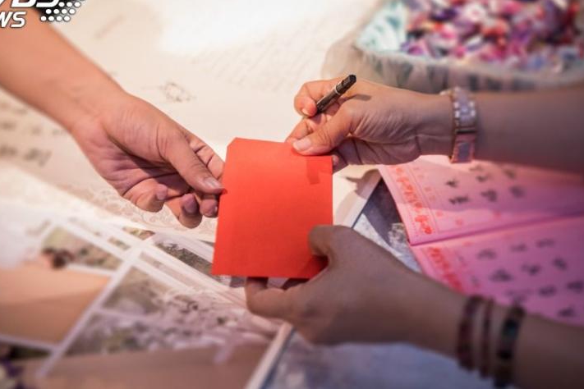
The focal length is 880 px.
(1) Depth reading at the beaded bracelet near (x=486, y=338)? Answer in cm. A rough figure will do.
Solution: about 58 cm
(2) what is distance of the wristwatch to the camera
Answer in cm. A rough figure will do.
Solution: about 69 cm
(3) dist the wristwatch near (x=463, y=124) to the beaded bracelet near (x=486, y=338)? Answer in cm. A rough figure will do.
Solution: about 19 cm
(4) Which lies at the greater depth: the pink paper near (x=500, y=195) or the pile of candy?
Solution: the pile of candy
